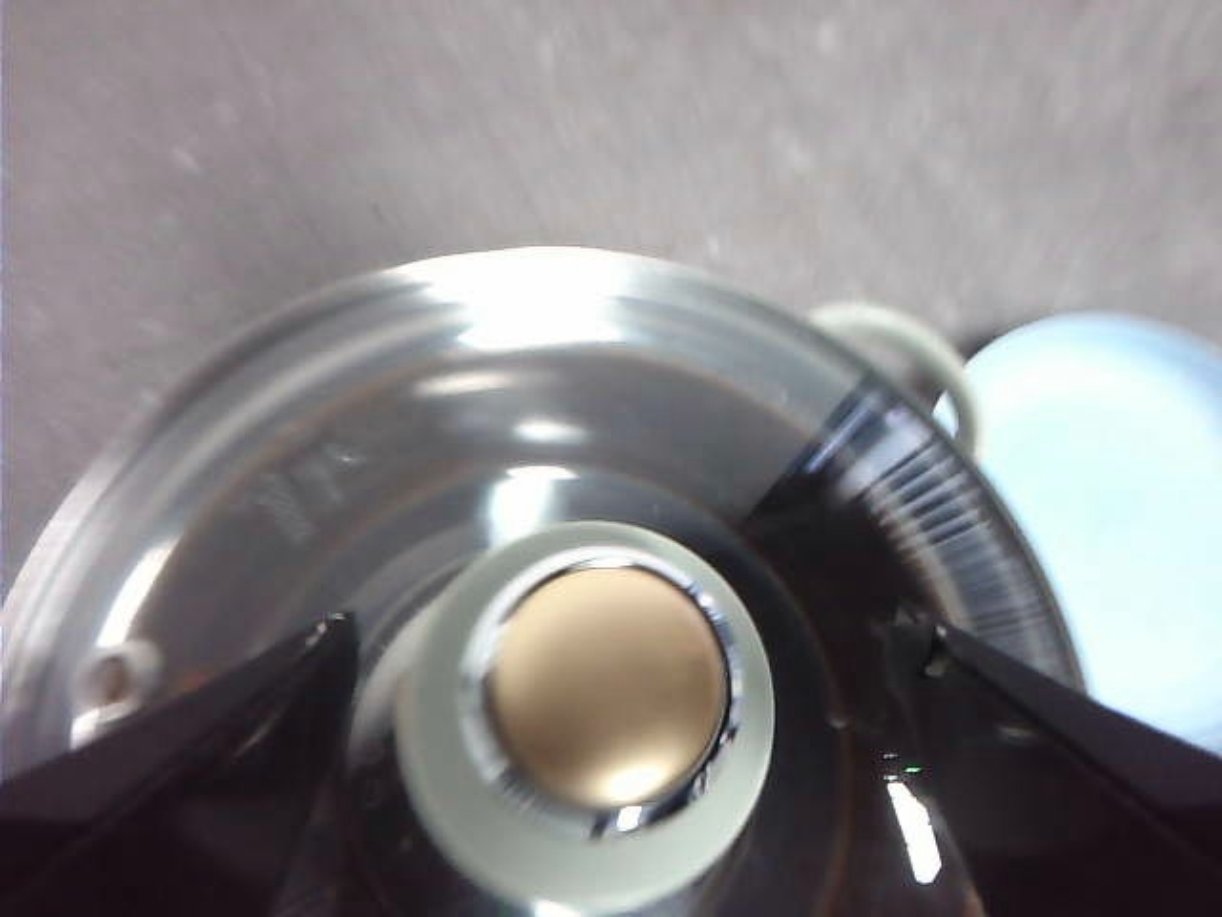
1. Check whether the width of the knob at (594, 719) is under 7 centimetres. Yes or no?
yes
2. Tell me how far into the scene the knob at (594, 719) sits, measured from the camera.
13.4 centimetres
